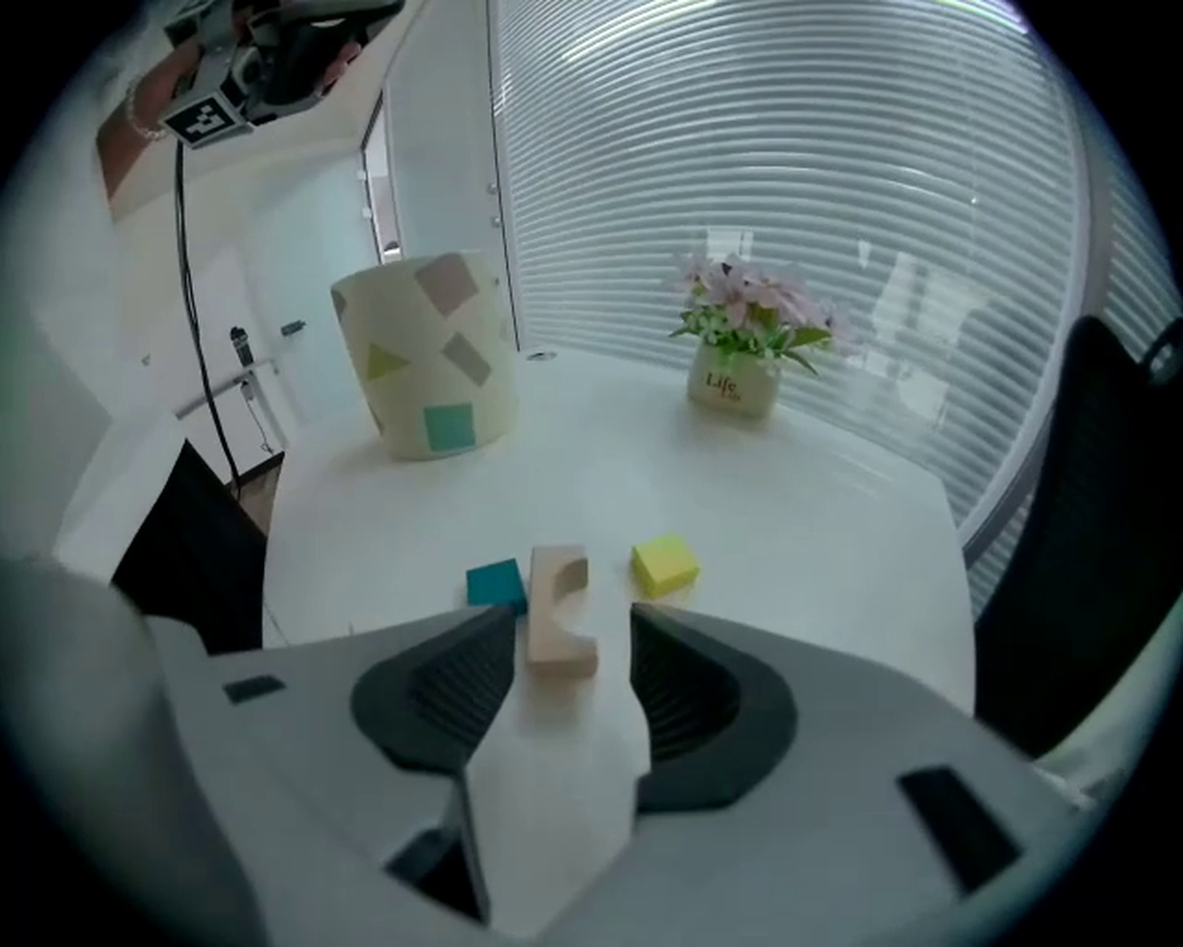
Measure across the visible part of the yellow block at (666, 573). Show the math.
True span ≈ 3.4 cm
Edge pixels: (654, 539), (674, 593)
Span in pixels = √((674 - 654)² + (593 - 539)²) = 58 px
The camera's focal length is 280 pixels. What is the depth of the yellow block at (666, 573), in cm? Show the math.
Distance from the camera = focal length · true span / span in pixels = 280 · 3.4 / 58 = 16.4 cm
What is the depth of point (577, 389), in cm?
40.8
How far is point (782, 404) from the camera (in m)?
0.358
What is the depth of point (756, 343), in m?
0.262
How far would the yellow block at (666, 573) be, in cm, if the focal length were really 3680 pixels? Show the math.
Distance from the camera = focal length · true span / span in pixels = 3680 · 3.4 / 58 = 215.7 cm
